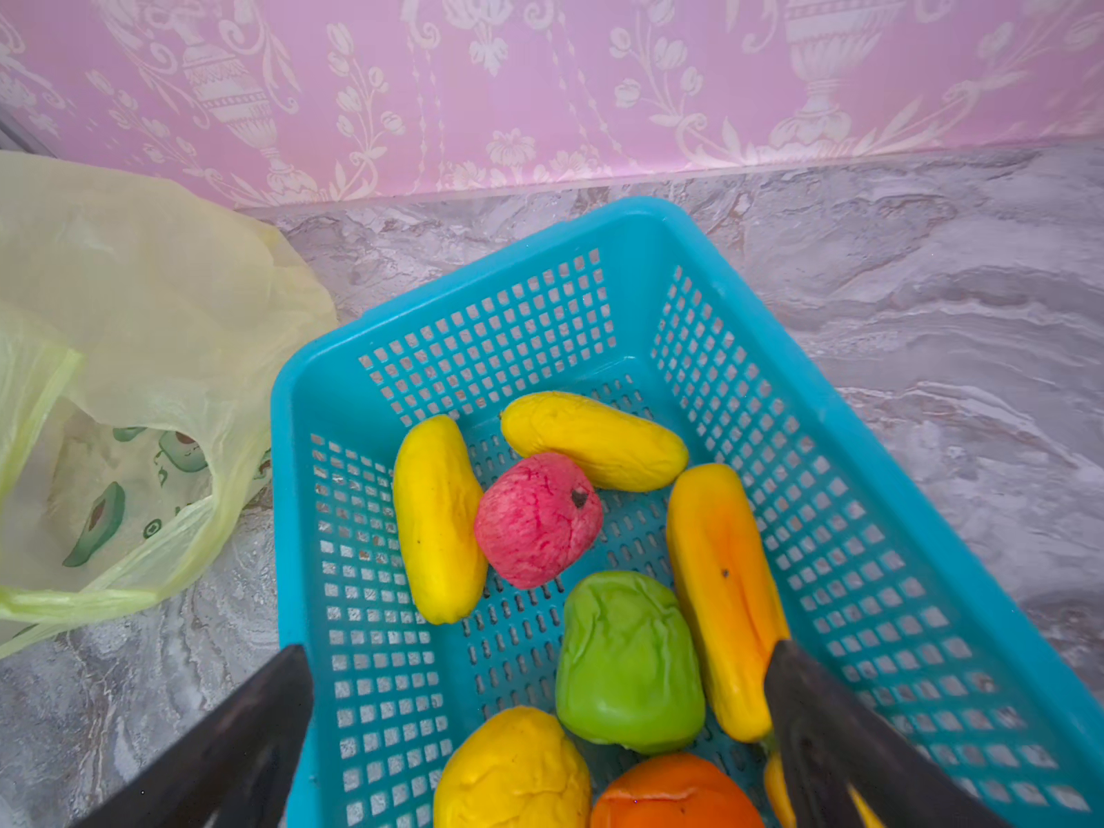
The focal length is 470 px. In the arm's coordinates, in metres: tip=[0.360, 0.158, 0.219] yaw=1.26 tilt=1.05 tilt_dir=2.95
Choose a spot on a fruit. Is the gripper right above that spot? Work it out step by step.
Fruit: at (538, 519)
Spot straight below the gripper: (592, 698)
Gap right in the picture ≈ -0.022 m
Gap up in the picture ≈ 0.076 m
Picture right, in the arm's axes = (cos(yaw), sin(yaw)) = (cos(1.26), sin(1.26)) = (0.306, 0.952)
Picture up, in the arm's axes = (-sin(yaw), cos(yaw)) = (-0.952, 0.306)
Move = gap right · picture right + gap up · picture up = -0.022 · (0.306, 0.952) + 0.076 · (-0.952, 0.306) = (-0.079, 0.002) m
Goal = tip + move = (0.360, 0.158) + (-0.079, 0.002) = (0.281, 0.160) m
Distance to move = √((-0.079)² + 0.002²) = 0.079 m
Lined up (within 0.02 m)? 0.079 ≥ 0.02, so no
